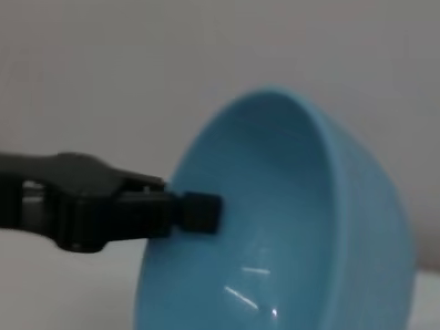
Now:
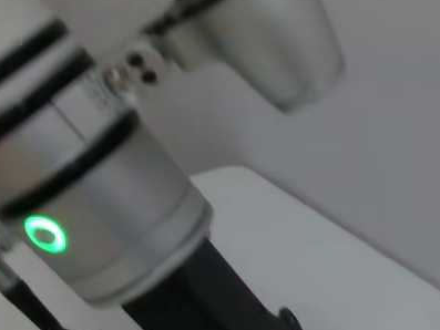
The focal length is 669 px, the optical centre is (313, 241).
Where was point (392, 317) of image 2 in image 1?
hidden
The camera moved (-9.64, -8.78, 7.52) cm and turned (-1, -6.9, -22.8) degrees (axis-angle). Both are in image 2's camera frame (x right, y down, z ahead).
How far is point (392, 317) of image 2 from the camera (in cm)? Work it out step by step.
Match in image 1: hidden, so can't triangulate
Depth by eye: about 56.3 cm
